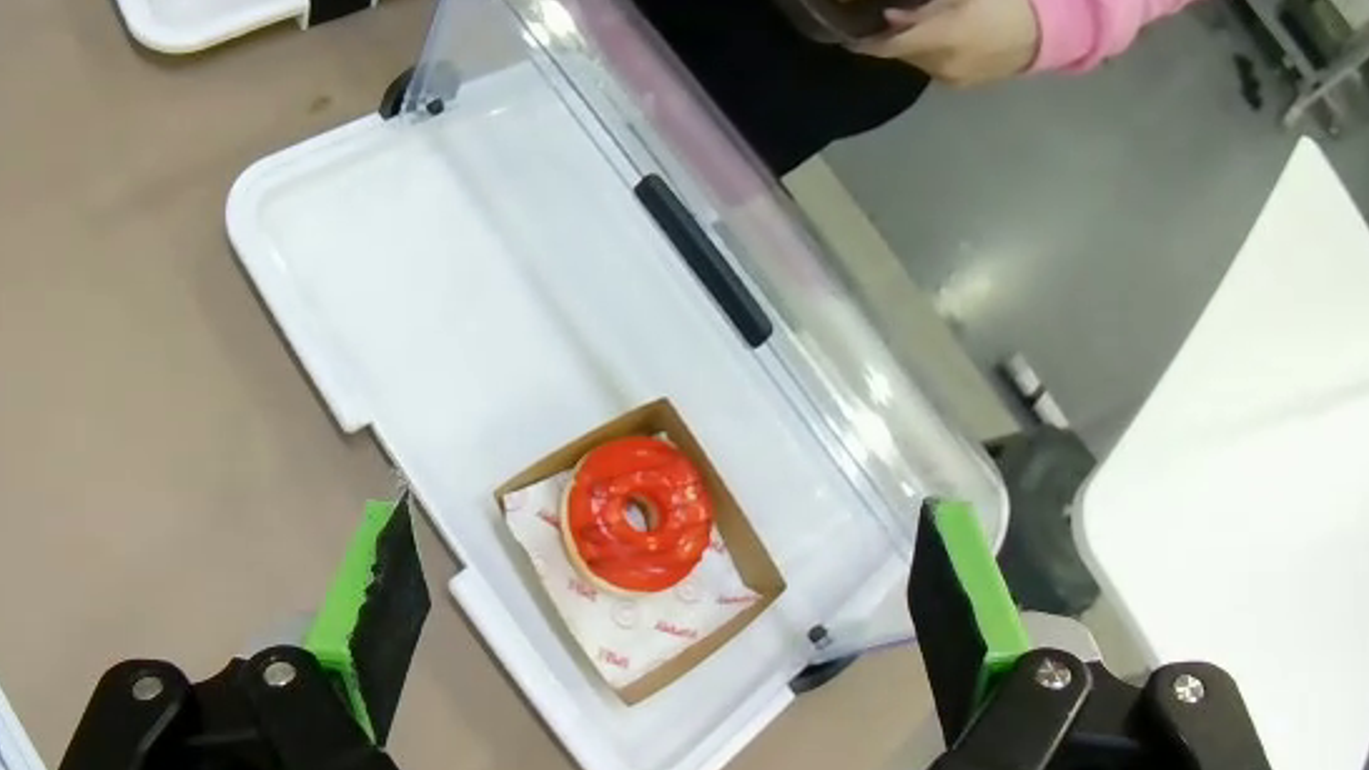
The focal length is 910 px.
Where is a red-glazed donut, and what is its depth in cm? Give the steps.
Position in the image: (638, 470)
Endpoints: (636, 437), (636, 593)
Size in the image = 593 - 437 = 156 px
Physical size ≈ 9.2 cm
Depth = focal length · physical size / size in the image = 910 · 9.2 / 156 = 53.7 cm
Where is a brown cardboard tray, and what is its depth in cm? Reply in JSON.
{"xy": [650, 420], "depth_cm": 55.3}
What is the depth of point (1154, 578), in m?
0.72
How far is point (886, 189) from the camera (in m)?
2.18
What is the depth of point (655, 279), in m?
0.63
